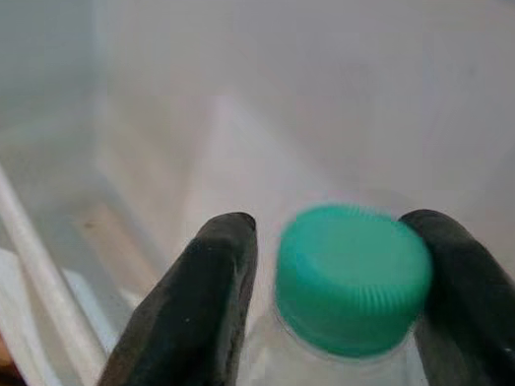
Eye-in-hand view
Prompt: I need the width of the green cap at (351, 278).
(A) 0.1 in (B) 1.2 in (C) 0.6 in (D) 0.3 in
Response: B

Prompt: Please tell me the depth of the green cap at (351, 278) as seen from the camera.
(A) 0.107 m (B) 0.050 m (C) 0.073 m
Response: C

